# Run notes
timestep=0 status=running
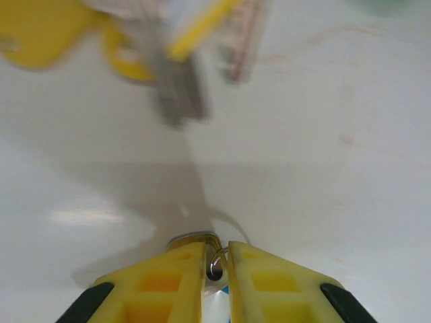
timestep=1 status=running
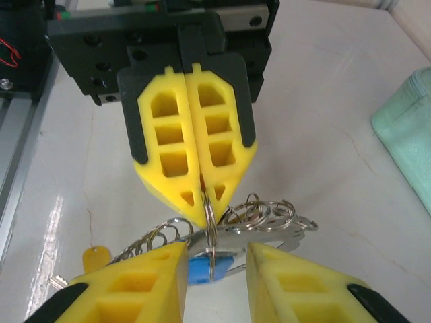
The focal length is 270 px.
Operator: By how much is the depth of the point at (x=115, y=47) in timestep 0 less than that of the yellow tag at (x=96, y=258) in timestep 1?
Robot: 0.162 metres
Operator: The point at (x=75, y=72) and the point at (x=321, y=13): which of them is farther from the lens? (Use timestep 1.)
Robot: the point at (x=321, y=13)
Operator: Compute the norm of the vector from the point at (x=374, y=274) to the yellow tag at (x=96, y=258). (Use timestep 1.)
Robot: 0.282 metres
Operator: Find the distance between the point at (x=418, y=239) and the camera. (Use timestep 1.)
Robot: 0.314 metres
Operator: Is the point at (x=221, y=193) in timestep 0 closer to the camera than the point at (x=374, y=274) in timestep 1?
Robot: yes
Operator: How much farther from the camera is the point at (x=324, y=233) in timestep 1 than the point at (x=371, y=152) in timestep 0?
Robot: 0.203 metres
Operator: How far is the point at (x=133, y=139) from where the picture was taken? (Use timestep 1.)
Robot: 0.102 metres
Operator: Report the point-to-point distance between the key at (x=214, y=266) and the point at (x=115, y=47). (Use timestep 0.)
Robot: 0.077 metres
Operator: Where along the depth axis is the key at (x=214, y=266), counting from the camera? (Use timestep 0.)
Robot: 0.092 metres
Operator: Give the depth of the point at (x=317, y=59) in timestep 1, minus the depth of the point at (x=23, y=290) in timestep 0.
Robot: 0.391 metres
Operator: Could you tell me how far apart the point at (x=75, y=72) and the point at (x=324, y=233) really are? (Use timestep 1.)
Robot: 0.284 metres
